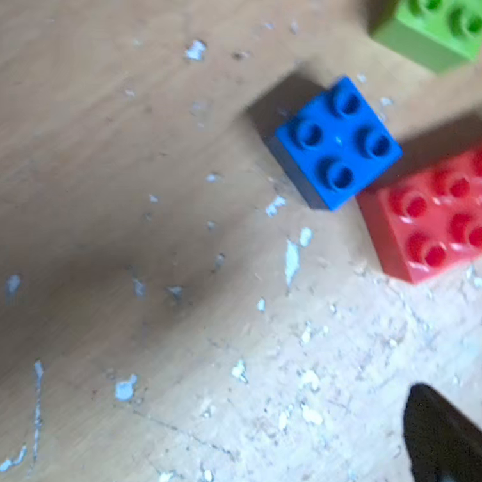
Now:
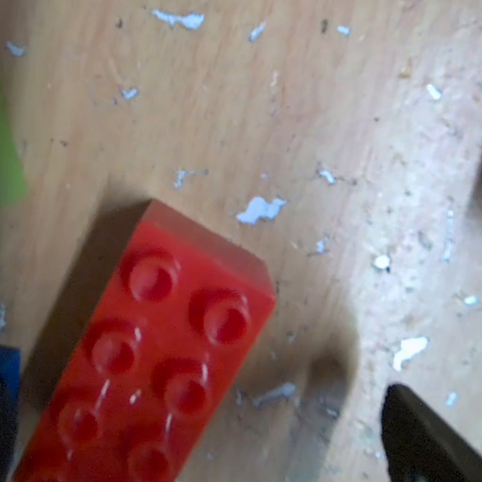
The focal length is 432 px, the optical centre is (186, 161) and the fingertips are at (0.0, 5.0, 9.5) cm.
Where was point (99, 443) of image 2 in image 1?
[468, 206]
